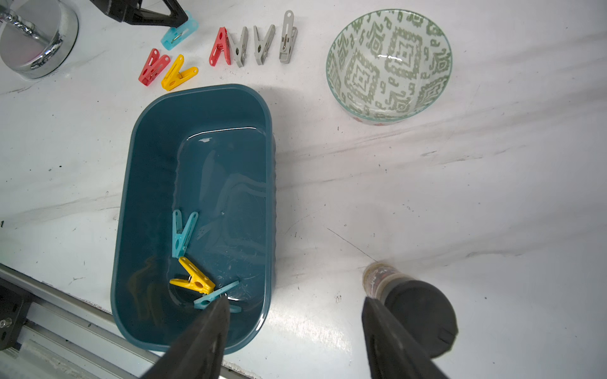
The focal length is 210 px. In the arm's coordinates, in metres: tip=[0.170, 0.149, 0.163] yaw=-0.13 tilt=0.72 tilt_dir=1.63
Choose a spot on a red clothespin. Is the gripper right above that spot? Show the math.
Red clothespin: at (156, 63)
Where the gripper would land: (319, 271)
Offset right in the picture ≈ -0.247 m
Offset up in the picture ≈ 0.280 m
Picture right, in the arm's axes = (cos(yaw), sin(yaw)) = (cos(-0.13), sin(-0.13)) = (0.992, -0.130)
Picture up, in the arm's axes = (-sin(yaw), cos(yaw)) = (0.130, 0.992)
Move = offset right * picture right + offset up * picture up = -0.247 * (0.992, -0.130) + 0.280 * (0.130, 0.992) = (-0.209, 0.310) m
Goal = tip + move = (0.170, 0.149) + (-0.209, 0.310) = (-0.039, 0.459) m
Distance to move = sqrt((-0.209)^2 + 0.310^2) = 0.374 m
Lined up (within 0.02 m)? 0.374 >= 0.02, so no
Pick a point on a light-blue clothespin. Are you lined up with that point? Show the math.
Light-blue clothespin: at (182, 233)
Where the gripper would land: (319, 271)
Offset right in the picture ≈ -0.170 m
Offset up in the picture ≈ 0.038 m
Picture right, in the arm's axes = (cos(yaw), sin(yaw)) = (cos(-0.13), sin(-0.13)) = (0.992, -0.130)
Picture up, in the arm's axes = (-sin(yaw), cos(yaw)) = (0.130, 0.992)
Move = offset right * picture right + offset up * picture up = -0.170 * (0.992, -0.130) + 0.038 * (0.130, 0.992) = (-0.164, 0.060) m
Goal = tip + move = (0.170, 0.149) + (-0.164, 0.060) = (0.006, 0.209) m
Distance to move = sqrt((-0.164)^2 + 0.060^2) = 0.175 m
Lined up (within 0.02 m)? 0.175 >= 0.02, so no
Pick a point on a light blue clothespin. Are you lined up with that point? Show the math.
Light blue clothespin: at (178, 33)
Where the gripper would land: (319, 271)
Offset right in the picture ≈ -0.207 m
Offset up in the picture ≈ 0.315 m
Picture right, in the arm's axes = (cos(yaw), sin(yaw)) = (cos(-0.13), sin(-0.13)) = (0.992, -0.130)
Picture up, in the arm's axes = (-sin(yaw), cos(yaw)) = (0.130, 0.992)
Move = offset right * picture right + offset up * picture up = -0.207 * (0.992, -0.130) + 0.315 * (0.130, 0.992) = (-0.164, 0.339) m
Goal = tip + move = (0.170, 0.149) + (-0.164, 0.339) = (0.006, 0.488) m
Distance to move = sqrt((-0.164)^2 + 0.339^2) = 0.377 m
Lined up (within 0.02 m)? 0.377 >= 0.02, so no
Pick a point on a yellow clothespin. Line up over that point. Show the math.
Yellow clothespin: at (199, 283)
Where the gripper would land: (319, 271)
Offset right in the picture ≈ -0.144 m
Offset up in the picture ≈ -0.017 m
Picture right, in the arm's axes = (cos(yaw), sin(yaw)) = (cos(-0.13), sin(-0.13)) = (0.992, -0.130)
Picture up, in the arm's axes = (-sin(yaw), cos(yaw)) = (0.130, 0.992)
Move = offset right * picture right + offset up * picture up = -0.144 * (0.992, -0.130) + (-0.017) * (0.130, 0.992) = (-0.145, 0.002) m
Goal = tip + move = (0.170, 0.149) + (-0.145, 0.002) = (0.025, 0.151) m
Distance to move = sqrt((-0.145)^2 + 0.002^2) = 0.145 m
Lined up before moving (within 0.02 m)? 0.145 >= 0.02, so no
